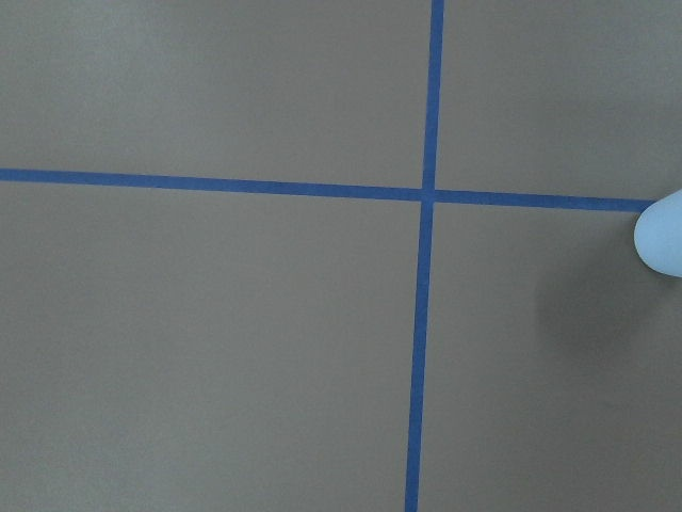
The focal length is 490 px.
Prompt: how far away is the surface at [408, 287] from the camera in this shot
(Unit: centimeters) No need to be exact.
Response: Maybe 39 cm.

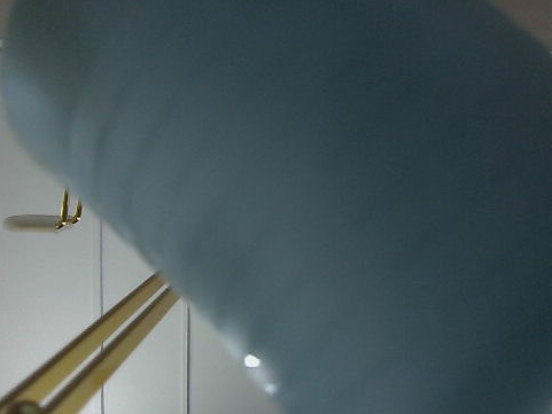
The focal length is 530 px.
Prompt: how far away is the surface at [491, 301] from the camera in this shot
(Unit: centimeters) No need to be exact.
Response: Maybe 16 cm.

